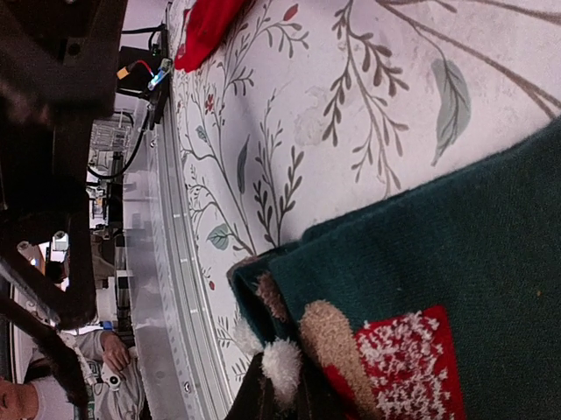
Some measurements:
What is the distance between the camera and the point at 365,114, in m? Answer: 0.083 m
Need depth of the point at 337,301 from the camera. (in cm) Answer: 6.8 cm
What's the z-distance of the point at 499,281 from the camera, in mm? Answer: 44 mm
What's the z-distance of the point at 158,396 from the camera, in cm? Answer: 37.1 cm
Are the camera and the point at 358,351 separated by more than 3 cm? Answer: yes
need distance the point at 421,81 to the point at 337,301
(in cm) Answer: 5.9 cm
